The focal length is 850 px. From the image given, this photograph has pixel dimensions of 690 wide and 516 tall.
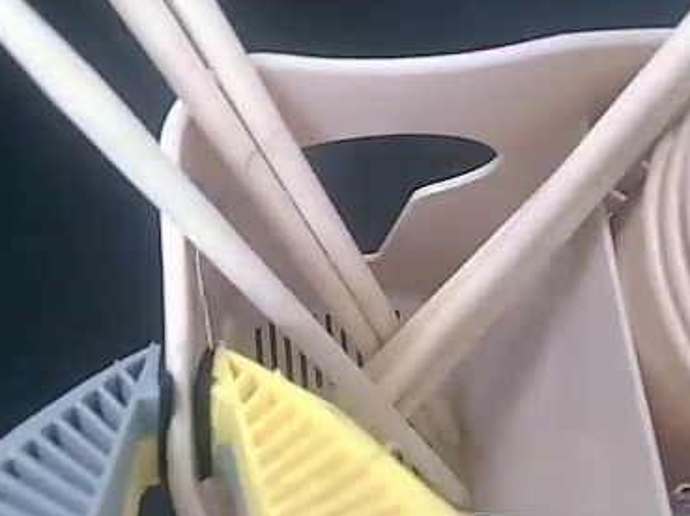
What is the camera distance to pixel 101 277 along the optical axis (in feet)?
0.902

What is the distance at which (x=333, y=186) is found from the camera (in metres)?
0.290

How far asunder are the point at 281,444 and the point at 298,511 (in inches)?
0.48

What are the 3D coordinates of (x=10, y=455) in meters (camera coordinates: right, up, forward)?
(-0.038, -0.023, 0.096)

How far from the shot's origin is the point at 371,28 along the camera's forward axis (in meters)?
0.304

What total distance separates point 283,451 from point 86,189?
7.75 inches

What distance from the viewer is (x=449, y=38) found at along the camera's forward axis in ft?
1.005

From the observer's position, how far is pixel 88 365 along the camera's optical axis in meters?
0.270

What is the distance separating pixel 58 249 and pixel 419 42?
146mm

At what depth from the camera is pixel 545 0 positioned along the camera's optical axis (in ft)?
1.029

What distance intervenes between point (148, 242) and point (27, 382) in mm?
59

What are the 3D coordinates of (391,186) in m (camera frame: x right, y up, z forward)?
(0.016, 0.025, 0.292)

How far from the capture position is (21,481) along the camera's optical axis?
3.72 inches

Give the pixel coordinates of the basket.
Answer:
(300,75)

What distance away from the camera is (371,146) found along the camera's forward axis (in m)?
0.293
